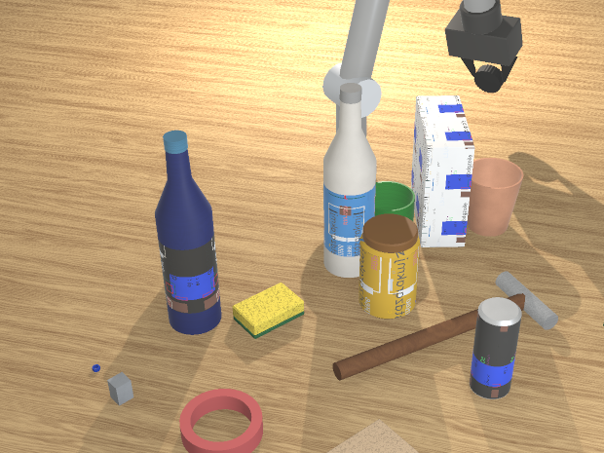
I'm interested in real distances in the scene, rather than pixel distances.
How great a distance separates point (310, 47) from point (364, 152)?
2.740ft

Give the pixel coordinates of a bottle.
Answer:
[187, 245]

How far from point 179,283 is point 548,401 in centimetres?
51.0

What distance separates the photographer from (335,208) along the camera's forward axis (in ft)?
4.42

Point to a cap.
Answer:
[488, 78]

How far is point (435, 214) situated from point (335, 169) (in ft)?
0.69

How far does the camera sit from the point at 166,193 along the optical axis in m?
1.21

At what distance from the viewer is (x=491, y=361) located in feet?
3.81

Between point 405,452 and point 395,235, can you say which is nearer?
point 405,452

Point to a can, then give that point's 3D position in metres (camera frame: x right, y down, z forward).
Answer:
(495, 348), at (0.238, 0.150, 1.148)

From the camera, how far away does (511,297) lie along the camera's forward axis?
1.33 meters

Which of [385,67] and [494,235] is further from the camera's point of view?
[385,67]

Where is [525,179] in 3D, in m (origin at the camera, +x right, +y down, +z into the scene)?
(0.390, -0.082, 1.626)

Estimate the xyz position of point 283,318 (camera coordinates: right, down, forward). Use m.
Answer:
(-0.026, 0.130, 1.322)

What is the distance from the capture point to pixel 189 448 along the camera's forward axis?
1134 millimetres

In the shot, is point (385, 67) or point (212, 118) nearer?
point (212, 118)

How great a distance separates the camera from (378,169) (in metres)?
1.66

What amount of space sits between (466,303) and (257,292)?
1.008 feet

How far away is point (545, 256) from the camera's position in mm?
1447

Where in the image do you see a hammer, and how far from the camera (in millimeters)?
[445, 330], 1280 millimeters

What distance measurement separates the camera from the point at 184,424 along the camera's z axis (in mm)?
1148
